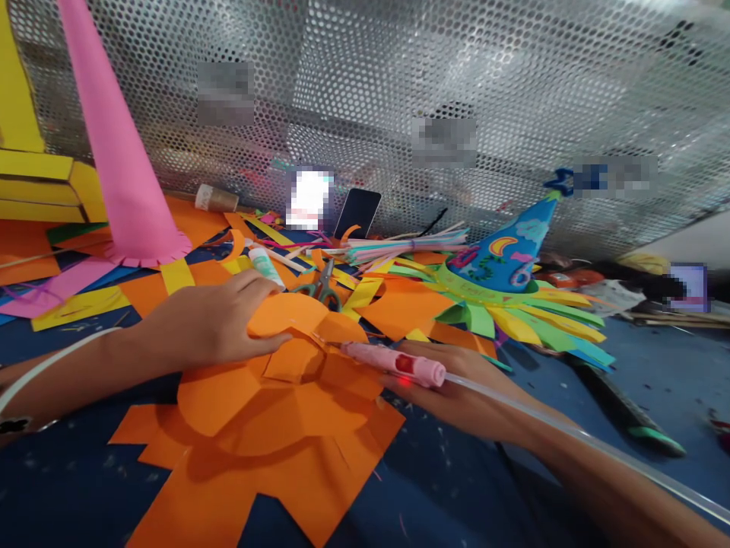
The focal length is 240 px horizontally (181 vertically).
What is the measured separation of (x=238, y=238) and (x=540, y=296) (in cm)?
53.5

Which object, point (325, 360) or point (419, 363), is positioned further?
point (325, 360)

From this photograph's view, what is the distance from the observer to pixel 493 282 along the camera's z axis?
1.352ft

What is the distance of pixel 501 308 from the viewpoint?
0.425m

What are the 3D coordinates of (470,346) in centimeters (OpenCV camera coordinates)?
(14.9, 14.0, 39.2)

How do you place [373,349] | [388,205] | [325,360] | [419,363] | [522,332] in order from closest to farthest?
[419,363] < [373,349] < [325,360] < [522,332] < [388,205]

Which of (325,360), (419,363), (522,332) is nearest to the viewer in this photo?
(419,363)

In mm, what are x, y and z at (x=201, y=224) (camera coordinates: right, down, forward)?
(-315, -127, 398)

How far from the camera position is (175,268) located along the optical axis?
11.80 inches

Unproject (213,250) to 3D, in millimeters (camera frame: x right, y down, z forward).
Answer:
(-260, -54, 362)

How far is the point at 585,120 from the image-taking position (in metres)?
1.300

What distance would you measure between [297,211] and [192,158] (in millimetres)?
969

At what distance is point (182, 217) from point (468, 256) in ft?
1.737

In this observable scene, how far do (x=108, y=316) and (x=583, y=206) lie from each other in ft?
3.427

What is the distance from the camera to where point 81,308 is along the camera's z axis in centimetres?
21.4

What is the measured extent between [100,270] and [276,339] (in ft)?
0.928

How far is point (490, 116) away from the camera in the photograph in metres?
1.156

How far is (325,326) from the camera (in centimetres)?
30.5

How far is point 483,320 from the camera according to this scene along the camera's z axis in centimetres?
36.7

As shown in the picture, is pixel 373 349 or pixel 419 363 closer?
pixel 419 363

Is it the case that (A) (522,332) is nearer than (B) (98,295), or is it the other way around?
(B) (98,295)

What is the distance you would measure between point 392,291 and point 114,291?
1.265ft

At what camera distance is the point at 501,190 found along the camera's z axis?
4.265 ft
